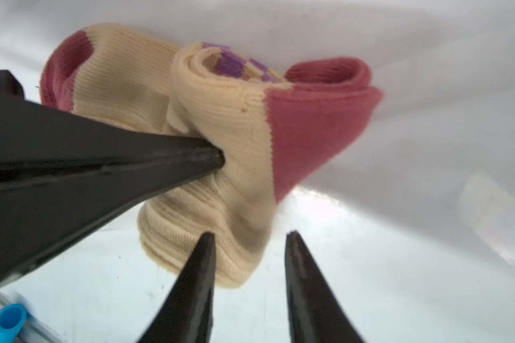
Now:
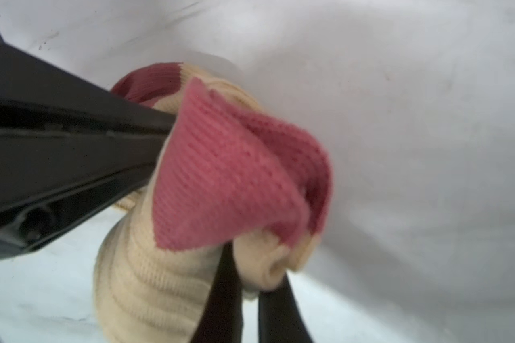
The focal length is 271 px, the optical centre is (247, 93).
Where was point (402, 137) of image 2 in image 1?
[234, 35]
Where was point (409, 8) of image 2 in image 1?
out of view
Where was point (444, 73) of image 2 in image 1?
out of view
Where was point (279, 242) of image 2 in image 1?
moved
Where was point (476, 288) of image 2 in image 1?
hidden
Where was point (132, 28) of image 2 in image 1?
out of view
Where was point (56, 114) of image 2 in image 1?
moved
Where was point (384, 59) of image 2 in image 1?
out of view
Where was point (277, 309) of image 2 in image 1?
on the gripper
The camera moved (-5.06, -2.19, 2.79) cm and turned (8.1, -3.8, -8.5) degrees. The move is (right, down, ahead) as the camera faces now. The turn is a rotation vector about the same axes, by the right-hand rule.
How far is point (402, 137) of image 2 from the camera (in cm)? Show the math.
In image 1: (234, 35)
Lens distortion: small
With the camera's turn undone = (234, 35) rotated by (-8.1, 3.8, 8.5) degrees = (258, 74)
Parallax in x = 258 - 402 = -144 px
Pixels from centre = 258 - 247 = 11 px
Depth = (focal length × move right - pixels from centre × move ahead) / parallax = (271 × (-5.06) - 11 × 2.79) / (-144) = (-1371.26 - 30.69) / (-144) = -1401.95 / (-144) = 9.7 cm
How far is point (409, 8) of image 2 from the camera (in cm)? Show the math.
In image 1: out of view, so can't triangulate
Depth ≈ 9.4 cm
